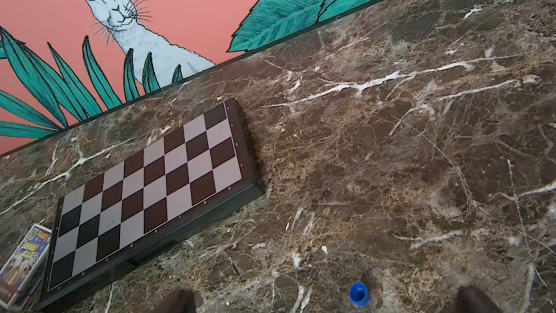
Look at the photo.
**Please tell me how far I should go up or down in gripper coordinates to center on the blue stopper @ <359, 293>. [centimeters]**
down by 18.0 cm

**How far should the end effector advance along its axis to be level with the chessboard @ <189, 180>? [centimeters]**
around 26.5 cm

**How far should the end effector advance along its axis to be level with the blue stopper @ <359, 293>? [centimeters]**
around 13.5 cm

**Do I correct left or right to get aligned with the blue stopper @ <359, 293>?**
right

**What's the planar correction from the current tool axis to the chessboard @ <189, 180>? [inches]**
left by 6.3 in, then down by 6.6 in

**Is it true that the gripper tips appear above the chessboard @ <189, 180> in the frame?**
no

